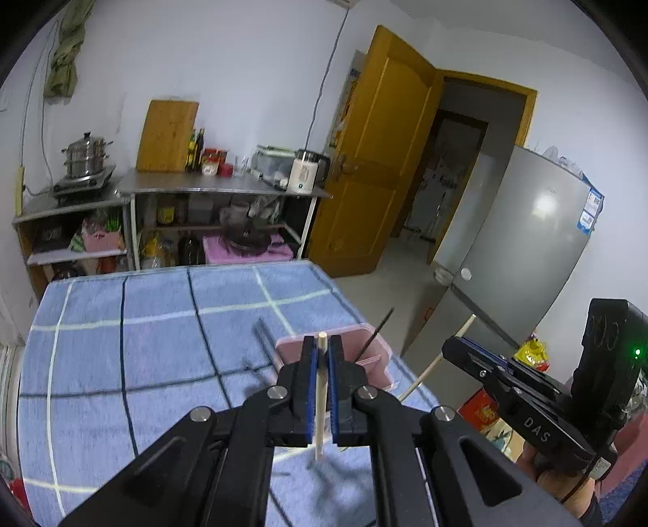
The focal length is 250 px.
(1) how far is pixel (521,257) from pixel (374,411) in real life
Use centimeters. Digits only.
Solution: 112.3
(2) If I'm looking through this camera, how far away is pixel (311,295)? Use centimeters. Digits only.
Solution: 60.1
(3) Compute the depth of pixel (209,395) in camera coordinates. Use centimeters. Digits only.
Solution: 32.3
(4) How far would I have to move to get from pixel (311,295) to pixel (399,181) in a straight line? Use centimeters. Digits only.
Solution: 158.9
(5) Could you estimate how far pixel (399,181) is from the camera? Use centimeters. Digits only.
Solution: 180.4
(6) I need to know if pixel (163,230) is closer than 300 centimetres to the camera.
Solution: Yep.
